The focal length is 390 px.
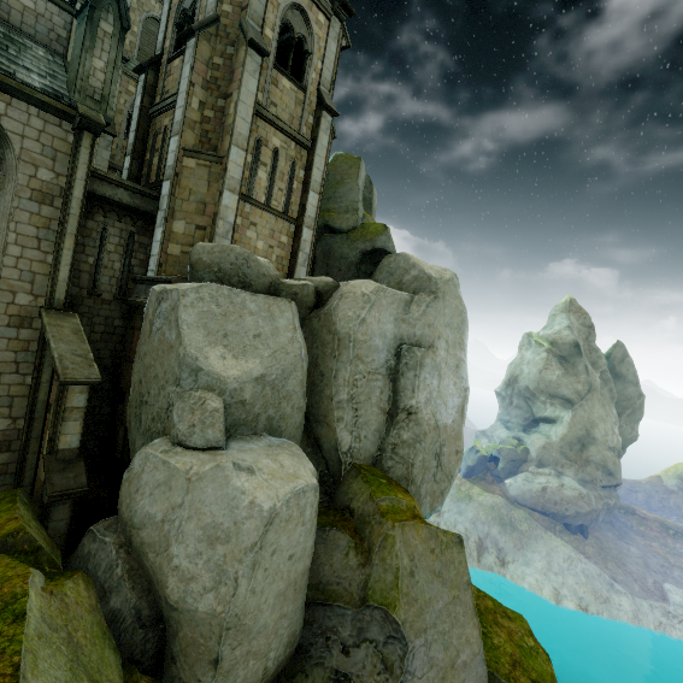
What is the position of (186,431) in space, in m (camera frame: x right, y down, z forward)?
(-3.83, 2.21, 9.51)

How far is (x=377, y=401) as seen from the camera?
564 inches

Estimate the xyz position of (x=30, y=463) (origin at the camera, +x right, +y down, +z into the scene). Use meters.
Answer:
(-9.84, 3.83, 12.22)

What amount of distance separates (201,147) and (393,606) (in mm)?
16248

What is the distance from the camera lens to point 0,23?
12480mm

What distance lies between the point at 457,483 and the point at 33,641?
49.6 m

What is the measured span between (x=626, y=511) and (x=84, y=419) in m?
65.1

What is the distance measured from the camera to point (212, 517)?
8.43 meters

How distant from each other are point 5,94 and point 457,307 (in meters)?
17.3

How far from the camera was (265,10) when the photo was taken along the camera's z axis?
48.2 feet

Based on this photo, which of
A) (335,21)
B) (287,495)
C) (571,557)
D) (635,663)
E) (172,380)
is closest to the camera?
(287,495)

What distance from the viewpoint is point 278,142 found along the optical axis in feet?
52.9

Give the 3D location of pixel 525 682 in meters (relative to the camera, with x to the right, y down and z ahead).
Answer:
(5.61, 10.36, 11.97)

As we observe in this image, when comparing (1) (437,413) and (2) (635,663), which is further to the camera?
(2) (635,663)

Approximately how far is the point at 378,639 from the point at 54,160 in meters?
17.0

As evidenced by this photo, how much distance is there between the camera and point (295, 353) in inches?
473

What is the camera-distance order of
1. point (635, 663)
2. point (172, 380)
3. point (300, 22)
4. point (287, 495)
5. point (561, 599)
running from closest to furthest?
point (287, 495), point (172, 380), point (300, 22), point (635, 663), point (561, 599)

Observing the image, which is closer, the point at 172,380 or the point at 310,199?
the point at 172,380

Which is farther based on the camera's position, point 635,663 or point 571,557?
point 571,557

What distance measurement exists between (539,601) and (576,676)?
21.1ft

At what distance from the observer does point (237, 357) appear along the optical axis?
36.4 ft

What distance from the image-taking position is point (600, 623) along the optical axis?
35.9 m

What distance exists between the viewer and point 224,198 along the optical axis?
1399cm
